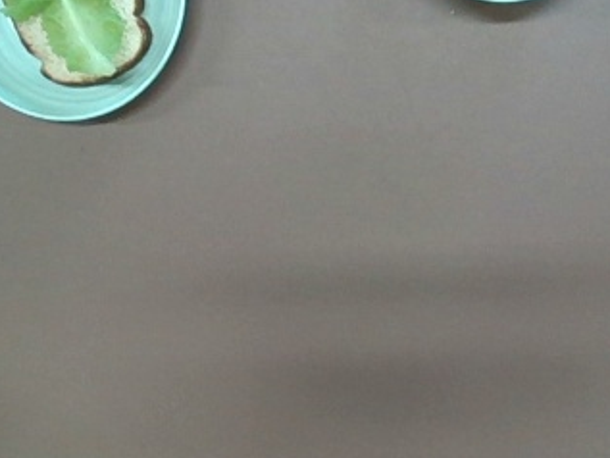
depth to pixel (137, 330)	634 mm
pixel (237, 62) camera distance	585 mm
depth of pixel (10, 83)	607 mm
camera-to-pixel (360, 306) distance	596 mm
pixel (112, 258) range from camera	629 mm
